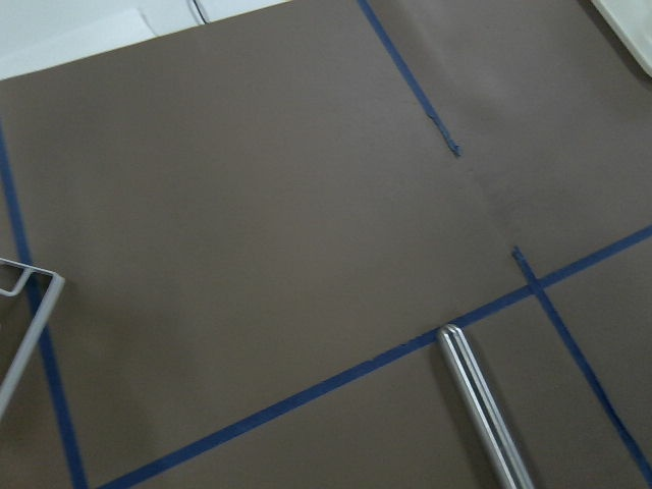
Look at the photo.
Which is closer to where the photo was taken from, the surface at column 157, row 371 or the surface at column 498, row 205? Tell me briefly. The nearer one is the surface at column 157, row 371.
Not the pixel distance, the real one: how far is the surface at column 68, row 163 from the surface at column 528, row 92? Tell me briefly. They're about 17.7 inches apart.
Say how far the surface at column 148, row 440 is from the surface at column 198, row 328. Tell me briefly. approx 3.4 inches
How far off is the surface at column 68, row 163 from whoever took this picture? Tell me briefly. The camera is 16.0 inches from the surface at column 68, row 163.
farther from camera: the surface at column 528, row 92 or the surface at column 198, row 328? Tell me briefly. The surface at column 528, row 92 is more distant.
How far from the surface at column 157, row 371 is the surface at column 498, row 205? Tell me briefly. It comes to 13.0 inches.
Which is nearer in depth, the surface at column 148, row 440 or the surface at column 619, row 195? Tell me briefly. The surface at column 148, row 440 is nearer.
